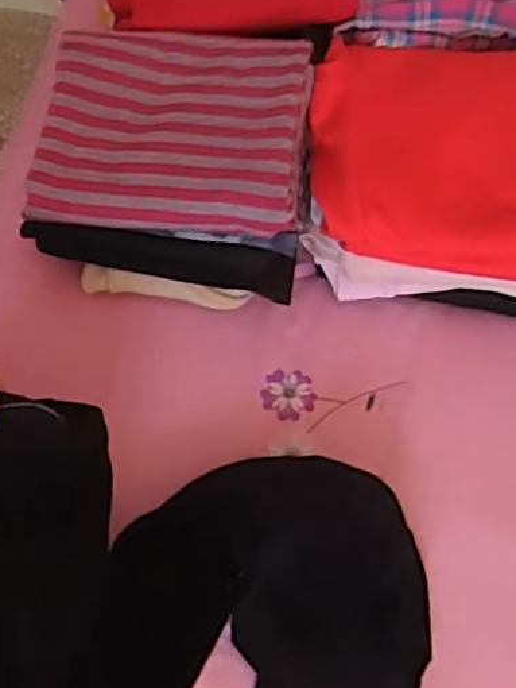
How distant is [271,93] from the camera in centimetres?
60.3

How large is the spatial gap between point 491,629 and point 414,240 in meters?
0.293

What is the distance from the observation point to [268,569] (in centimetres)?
60.1

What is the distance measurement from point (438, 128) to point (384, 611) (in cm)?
36.4

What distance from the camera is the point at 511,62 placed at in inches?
24.94

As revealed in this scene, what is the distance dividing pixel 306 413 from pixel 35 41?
3.535 ft

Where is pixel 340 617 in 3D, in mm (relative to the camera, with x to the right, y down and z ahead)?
(58, 194, 596)

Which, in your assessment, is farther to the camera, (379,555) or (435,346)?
(435,346)

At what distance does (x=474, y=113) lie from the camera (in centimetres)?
62.0

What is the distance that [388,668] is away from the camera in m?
0.590

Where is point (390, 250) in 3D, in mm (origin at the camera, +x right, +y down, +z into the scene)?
(104, -75, 627)

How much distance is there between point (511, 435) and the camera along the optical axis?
0.675 metres

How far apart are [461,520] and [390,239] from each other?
8.95 inches

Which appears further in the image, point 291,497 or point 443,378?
point 443,378

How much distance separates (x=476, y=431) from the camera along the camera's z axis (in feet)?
2.229

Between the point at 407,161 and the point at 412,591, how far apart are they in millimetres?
321

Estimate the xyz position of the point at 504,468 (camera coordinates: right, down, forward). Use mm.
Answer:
(197, 98, 665)

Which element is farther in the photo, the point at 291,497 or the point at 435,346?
the point at 435,346

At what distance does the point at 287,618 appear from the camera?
59.5cm

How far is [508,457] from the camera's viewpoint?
0.667 meters

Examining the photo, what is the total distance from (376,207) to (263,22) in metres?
0.182
